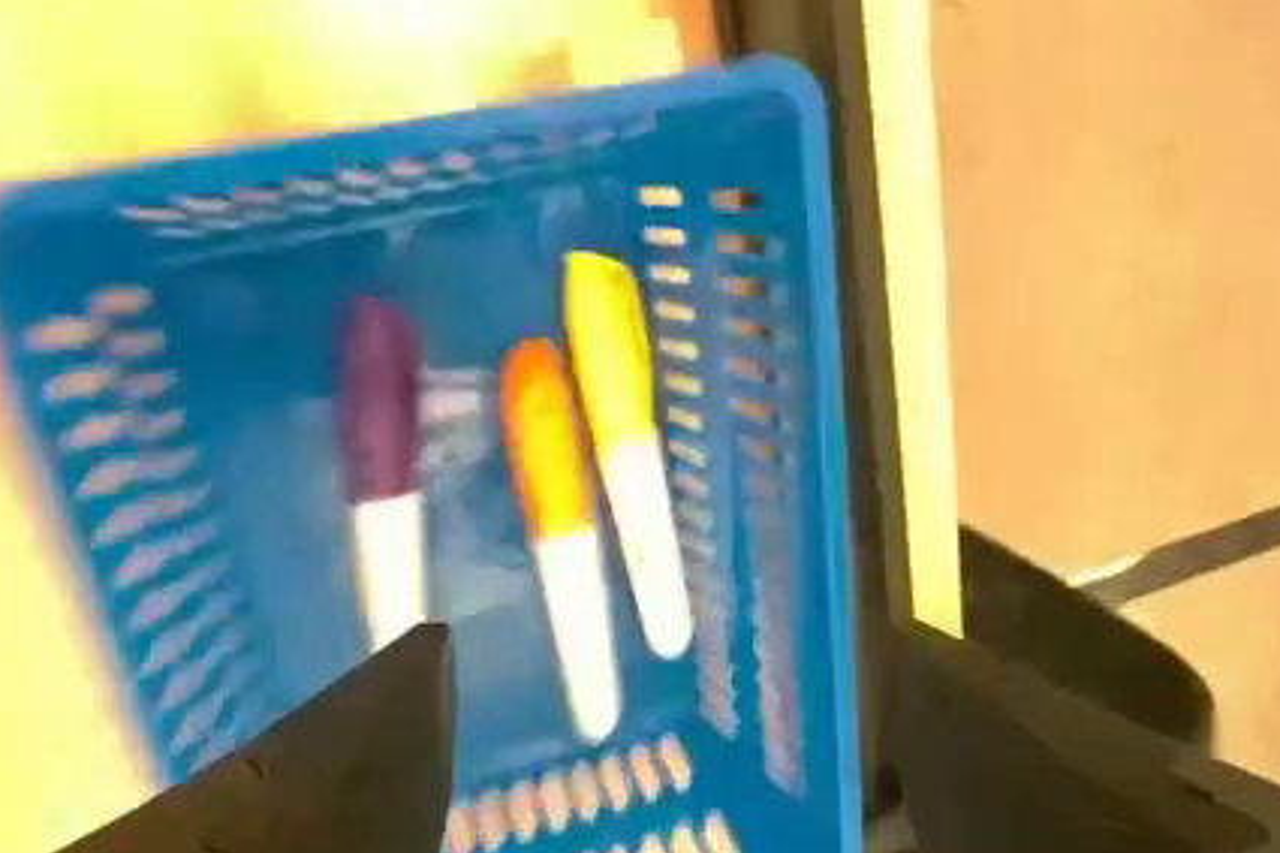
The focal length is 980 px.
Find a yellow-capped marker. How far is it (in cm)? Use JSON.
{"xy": [603, 287], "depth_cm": 18.3}
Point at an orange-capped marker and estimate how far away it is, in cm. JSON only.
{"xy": [543, 417], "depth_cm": 19.0}
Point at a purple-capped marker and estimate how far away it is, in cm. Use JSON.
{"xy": [380, 336], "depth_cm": 17.6}
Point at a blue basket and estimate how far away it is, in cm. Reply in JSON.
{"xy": [182, 269], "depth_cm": 16.7}
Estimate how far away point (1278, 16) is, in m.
1.16
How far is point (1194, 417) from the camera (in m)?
1.32
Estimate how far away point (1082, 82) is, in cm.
111.0
